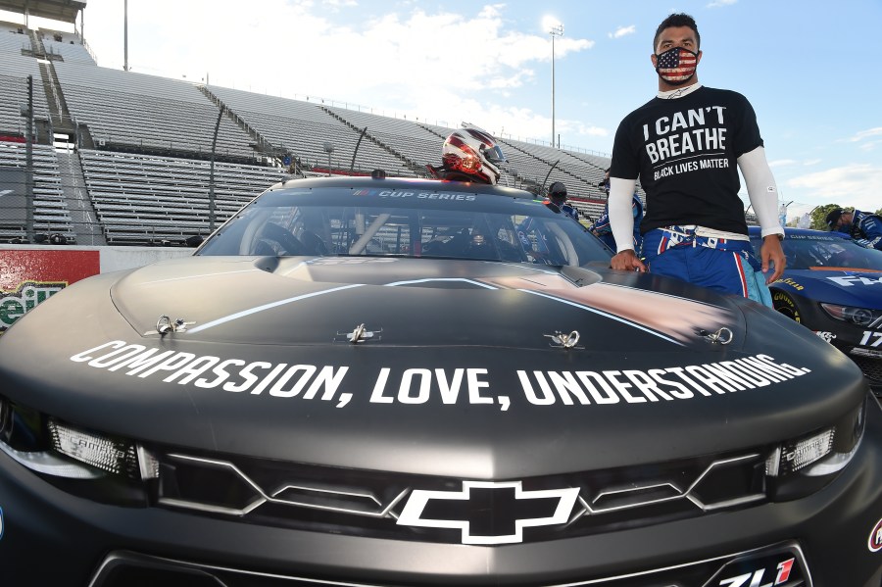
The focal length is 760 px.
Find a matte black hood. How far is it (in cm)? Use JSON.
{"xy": [416, 306], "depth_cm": 165.9}
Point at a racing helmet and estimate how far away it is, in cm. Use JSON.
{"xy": [473, 155], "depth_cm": 387.1}
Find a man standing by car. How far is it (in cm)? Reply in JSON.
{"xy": [695, 176], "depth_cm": 266.2}
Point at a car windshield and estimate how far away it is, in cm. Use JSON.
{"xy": [406, 226], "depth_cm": 255.7}
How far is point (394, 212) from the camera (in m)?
2.597
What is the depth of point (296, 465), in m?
1.305
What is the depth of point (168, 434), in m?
1.323
